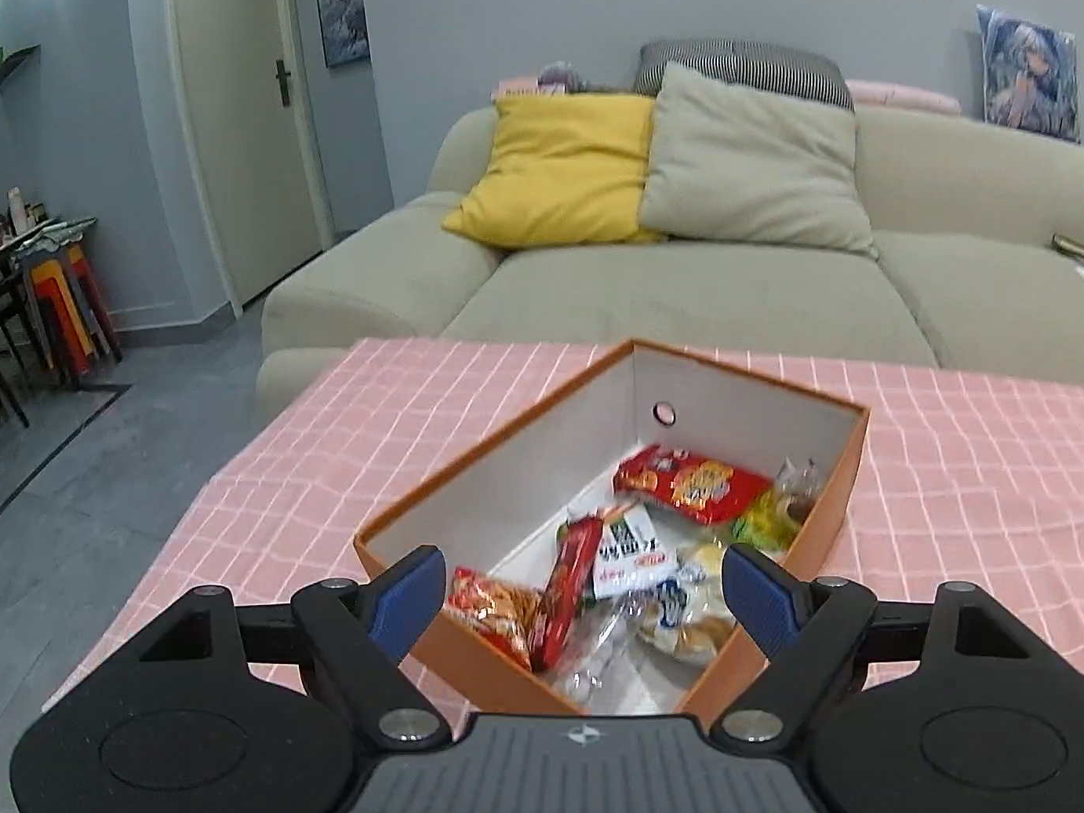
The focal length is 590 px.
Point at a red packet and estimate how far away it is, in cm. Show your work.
Position in the image: (690, 484)
Edge pixels: (620, 463), (751, 506)
Span in pixels = √((751 − 620)² + (506 − 463)²) = 138 px
Real span ≈ 11.5 cm
Depth = focal length × real span ÷ span in pixels = 590 × 11.5 ÷ 138 = 49.2 cm
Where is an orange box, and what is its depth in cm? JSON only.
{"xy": [486, 665], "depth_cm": 26.9}
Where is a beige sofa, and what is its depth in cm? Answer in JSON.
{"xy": [659, 300], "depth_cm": 83.0}
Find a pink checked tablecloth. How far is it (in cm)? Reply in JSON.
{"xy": [1012, 488], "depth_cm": 44.6}
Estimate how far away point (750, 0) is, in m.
1.129
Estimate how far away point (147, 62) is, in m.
1.404
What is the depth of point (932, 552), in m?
0.405
